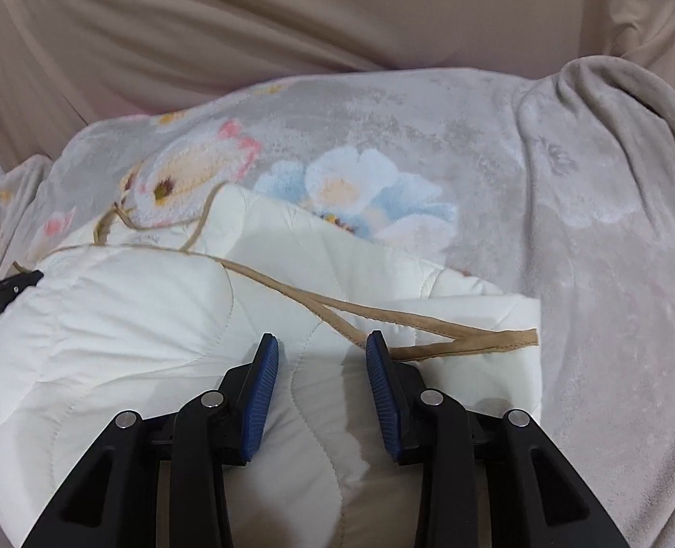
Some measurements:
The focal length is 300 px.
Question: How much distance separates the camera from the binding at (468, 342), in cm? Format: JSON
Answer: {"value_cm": 11.8}

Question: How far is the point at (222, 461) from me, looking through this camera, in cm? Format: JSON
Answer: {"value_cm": 6.4}

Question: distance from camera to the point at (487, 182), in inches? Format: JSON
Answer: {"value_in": 8.3}

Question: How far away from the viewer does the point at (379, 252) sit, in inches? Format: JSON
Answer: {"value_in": 6.4}

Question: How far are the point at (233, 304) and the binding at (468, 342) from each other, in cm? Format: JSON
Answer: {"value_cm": 12.2}

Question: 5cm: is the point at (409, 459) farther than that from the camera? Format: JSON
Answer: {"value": true}

